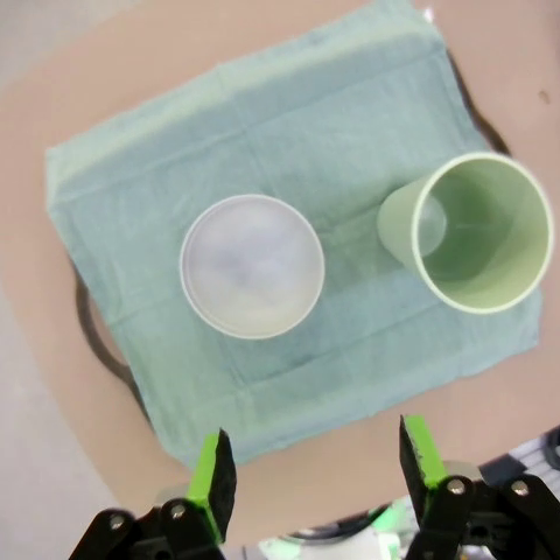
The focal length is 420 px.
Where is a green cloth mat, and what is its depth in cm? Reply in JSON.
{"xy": [272, 130], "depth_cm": 34.3}
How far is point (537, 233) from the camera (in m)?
0.224
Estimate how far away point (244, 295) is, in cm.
36.3
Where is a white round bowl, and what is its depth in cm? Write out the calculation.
Pixel: (253, 266)
Opposite edges: (180, 266), (324, 266)
Size in pixels = 324 - 180 = 144 px
Physical size ≈ 12.2 cm
Depth = focal length * physical size / size in pixels = 420 * 12.2 / 144 = 35.6 cm
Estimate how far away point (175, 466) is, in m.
0.416
